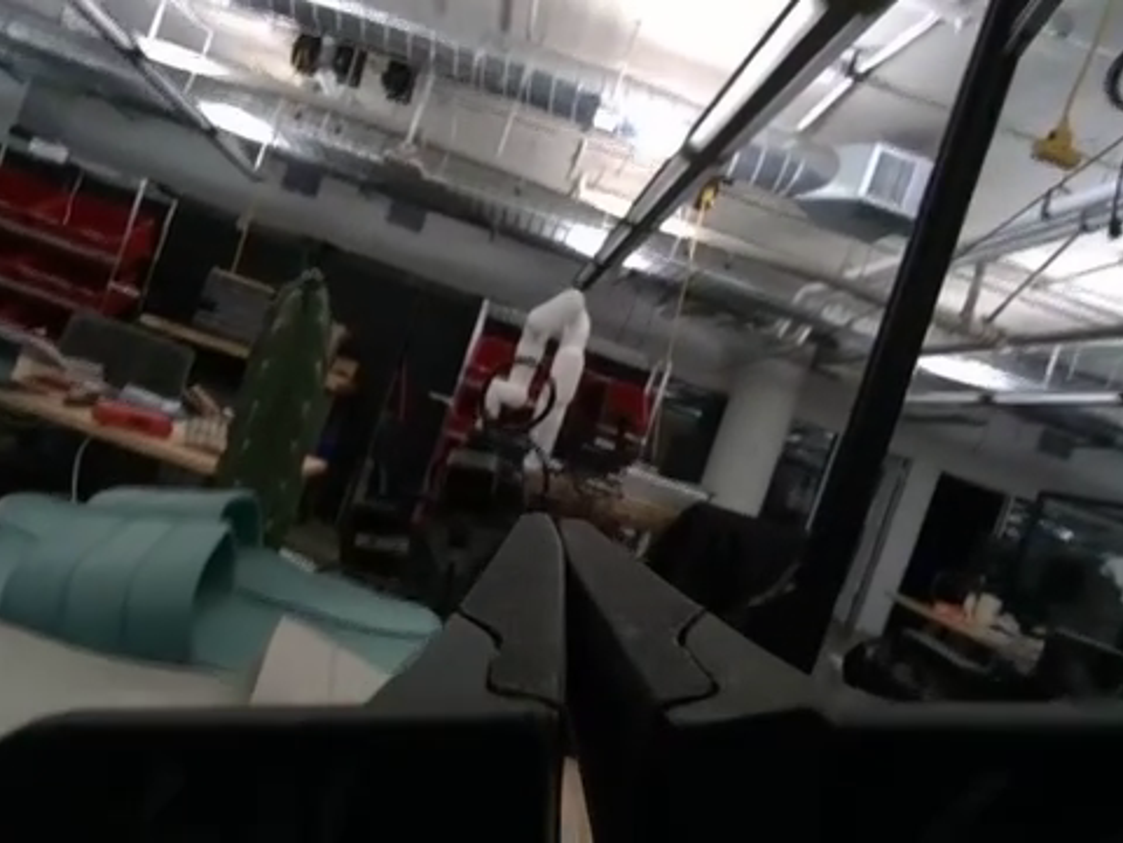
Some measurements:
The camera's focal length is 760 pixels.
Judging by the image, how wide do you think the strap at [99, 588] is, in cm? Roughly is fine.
7 centimetres.
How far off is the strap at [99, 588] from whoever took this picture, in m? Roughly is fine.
0.31 metres.
